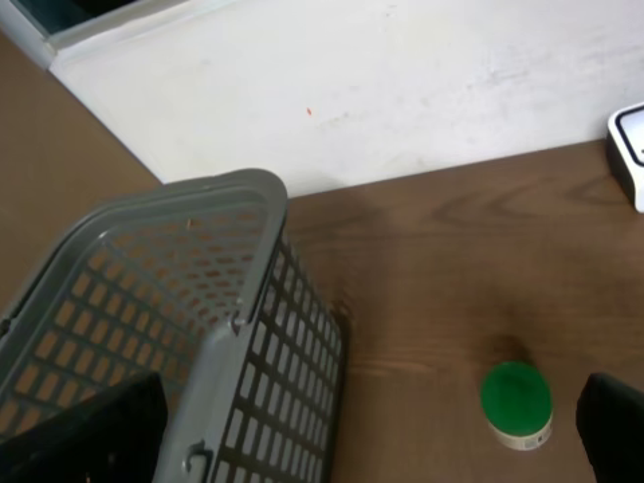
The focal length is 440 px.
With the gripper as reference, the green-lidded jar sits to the right.
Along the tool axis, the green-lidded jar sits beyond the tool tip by 24 centimetres.
